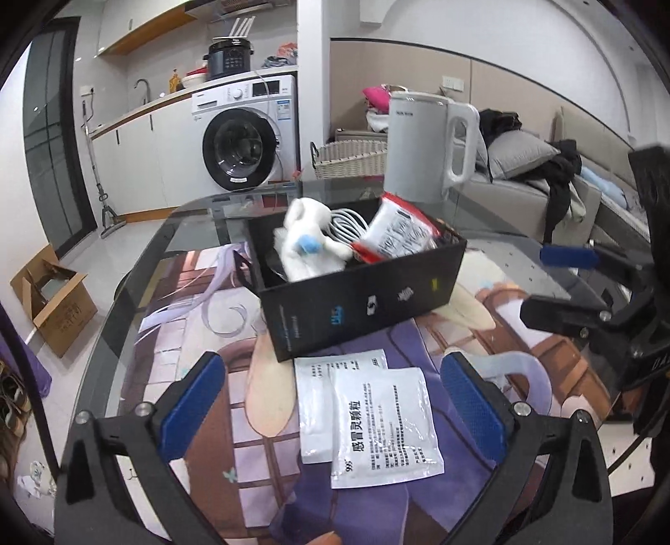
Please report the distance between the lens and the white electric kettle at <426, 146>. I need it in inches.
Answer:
roughly 16.6 inches
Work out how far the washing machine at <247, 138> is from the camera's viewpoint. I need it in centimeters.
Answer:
roughly 126.1 centimeters
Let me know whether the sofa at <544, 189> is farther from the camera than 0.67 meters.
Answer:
yes
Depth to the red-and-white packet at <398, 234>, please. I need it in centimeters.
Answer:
roughly 20.5 centimeters
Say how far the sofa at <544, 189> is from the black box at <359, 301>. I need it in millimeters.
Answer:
roughly 1566 millimeters
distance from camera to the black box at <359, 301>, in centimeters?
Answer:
roughly 18.9 centimeters
